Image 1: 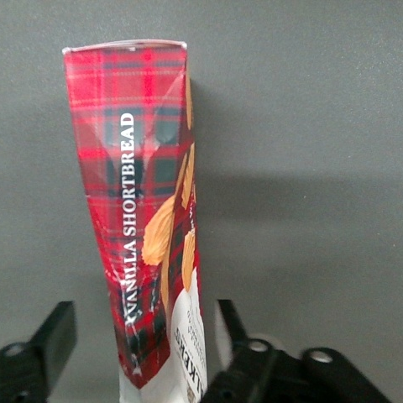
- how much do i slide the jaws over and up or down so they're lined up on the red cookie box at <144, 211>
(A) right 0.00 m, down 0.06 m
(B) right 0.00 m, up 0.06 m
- (B)
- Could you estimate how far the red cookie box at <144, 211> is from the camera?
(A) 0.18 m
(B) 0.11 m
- (B)
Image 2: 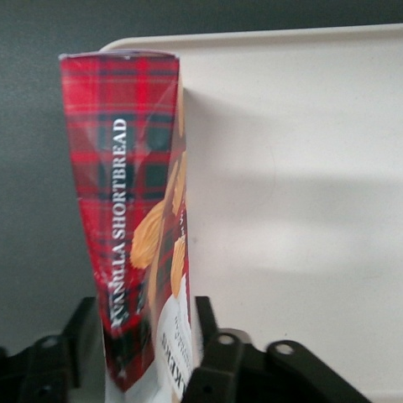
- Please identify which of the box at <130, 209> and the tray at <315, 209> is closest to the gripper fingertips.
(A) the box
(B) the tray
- (A)
